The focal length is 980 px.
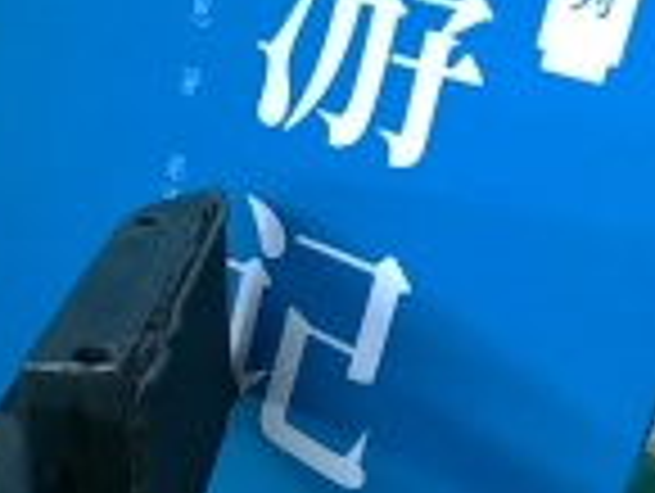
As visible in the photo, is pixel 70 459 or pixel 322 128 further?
pixel 322 128

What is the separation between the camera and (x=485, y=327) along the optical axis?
0.090 m

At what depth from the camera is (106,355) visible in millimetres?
71

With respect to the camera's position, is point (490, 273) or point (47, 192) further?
point (47, 192)

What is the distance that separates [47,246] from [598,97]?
0.220 ft

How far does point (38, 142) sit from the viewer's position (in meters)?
0.113

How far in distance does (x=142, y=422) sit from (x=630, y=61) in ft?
0.155

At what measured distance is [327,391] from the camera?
0.099 m

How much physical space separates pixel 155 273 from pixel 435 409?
3.0 cm

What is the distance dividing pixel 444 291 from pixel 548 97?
2.1 cm

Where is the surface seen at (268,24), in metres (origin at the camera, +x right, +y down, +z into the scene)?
(-0.005, -0.021, 0.094)

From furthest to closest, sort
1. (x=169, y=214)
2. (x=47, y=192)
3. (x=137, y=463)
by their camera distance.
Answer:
(x=47, y=192)
(x=169, y=214)
(x=137, y=463)

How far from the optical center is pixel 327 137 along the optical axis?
94mm

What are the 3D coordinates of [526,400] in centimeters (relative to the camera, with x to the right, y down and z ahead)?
(1.8, 1.4, 8.9)

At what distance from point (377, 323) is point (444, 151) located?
0.018m

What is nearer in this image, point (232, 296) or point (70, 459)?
point (70, 459)

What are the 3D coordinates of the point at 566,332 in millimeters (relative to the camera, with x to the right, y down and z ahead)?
(21, 8, 86)

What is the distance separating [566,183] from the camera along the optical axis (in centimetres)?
8.3

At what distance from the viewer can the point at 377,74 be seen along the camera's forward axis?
0.090m

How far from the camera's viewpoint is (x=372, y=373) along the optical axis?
0.317 ft

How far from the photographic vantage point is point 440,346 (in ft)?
0.304

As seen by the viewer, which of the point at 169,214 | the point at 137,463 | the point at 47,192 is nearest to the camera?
the point at 137,463
